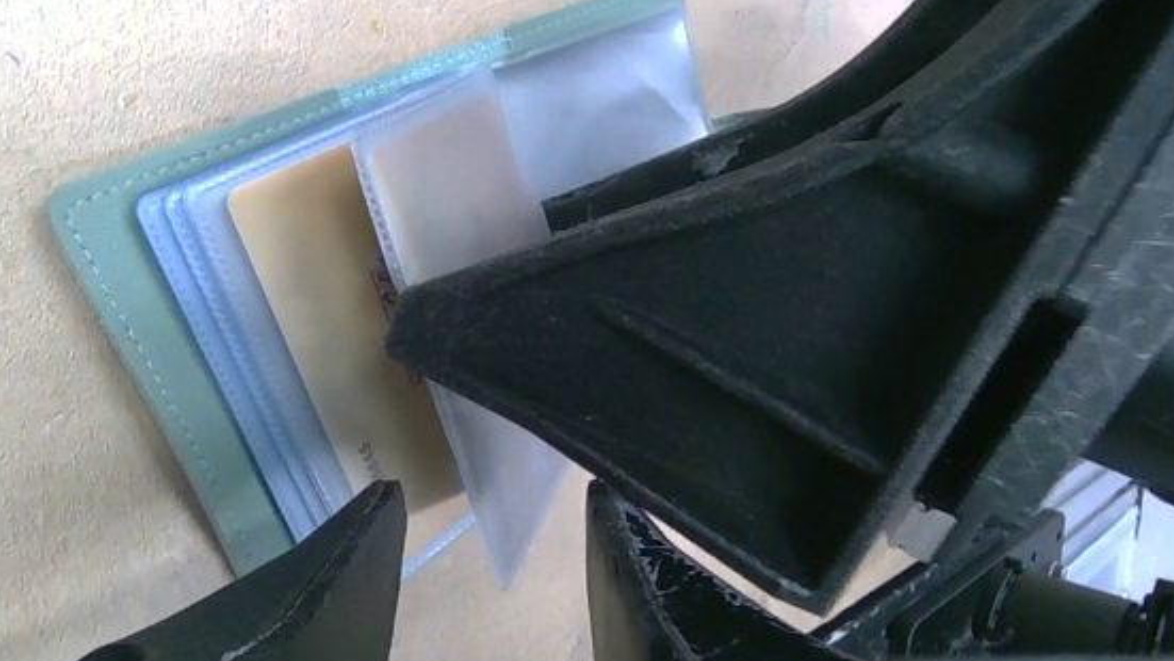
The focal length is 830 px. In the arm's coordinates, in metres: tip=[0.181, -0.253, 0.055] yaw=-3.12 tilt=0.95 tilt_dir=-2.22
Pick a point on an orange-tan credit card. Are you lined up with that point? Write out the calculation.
Orange-tan credit card: at (305, 299)
Going straight down, the gripper lands at: (364, 450)
Offset right in the image ≈ -0.013 m
Offset up in the image ≈ 0.033 m
Image right, in the arm's axes = (cos(yaw), sin(yaw)) = (cos(-3.12), sin(-3.12)) = (-1.000, -0.022)
Image up, in the arm's axes = (-sin(yaw), cos(yaw)) = (0.022, -1.000)
Move = offset right × image right + offset up × image up = -0.013 × (-1.000, -0.022) + 0.033 × (0.022, -1.000) = (0.014, -0.033) m
Target = tip + move = (0.181, -0.253) + (0.014, -0.033) = (0.195, -0.286) m
Distance to move = √(0.014² + (-0.033)²) = 0.036 m
Lined up (within 0.02 m)? 0.036 ≥ 0.02, so no
